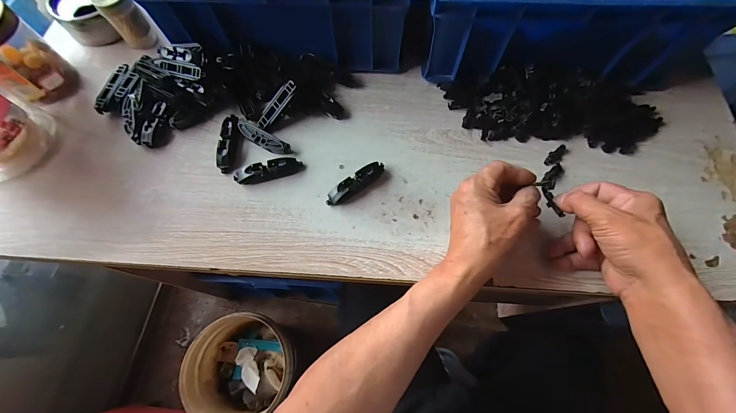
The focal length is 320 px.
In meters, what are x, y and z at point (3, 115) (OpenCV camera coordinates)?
(-0.428, -0.107, 0.370)

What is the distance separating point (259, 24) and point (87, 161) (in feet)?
0.95

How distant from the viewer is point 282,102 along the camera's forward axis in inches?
16.05

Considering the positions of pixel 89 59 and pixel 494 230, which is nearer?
pixel 494 230

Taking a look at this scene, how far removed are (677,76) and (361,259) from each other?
0.50 metres

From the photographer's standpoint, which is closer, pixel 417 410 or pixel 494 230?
pixel 494 230

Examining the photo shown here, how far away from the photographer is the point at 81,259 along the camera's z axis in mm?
357

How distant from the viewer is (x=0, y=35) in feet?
1.27

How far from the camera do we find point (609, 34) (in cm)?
36.2

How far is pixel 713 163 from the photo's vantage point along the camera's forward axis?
15.39 inches

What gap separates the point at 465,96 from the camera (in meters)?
0.43

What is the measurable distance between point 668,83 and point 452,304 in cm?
45.4

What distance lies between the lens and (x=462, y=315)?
3.480 ft

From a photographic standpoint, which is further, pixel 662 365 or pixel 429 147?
pixel 429 147

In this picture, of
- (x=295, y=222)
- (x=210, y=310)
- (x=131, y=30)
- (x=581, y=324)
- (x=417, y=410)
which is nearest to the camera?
(x=295, y=222)

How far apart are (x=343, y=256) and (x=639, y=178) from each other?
37.1cm

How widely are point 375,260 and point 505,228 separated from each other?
142 mm

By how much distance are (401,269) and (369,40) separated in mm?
293

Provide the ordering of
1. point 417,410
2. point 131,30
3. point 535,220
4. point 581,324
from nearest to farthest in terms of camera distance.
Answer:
point 535,220, point 417,410, point 131,30, point 581,324

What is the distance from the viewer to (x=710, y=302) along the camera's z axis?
0.790 feet

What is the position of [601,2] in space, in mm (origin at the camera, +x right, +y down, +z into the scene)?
(242, -211, 328)

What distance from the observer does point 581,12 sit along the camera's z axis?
0.34 m

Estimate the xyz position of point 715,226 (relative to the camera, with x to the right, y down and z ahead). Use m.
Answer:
(0.397, 0.023, 0.361)
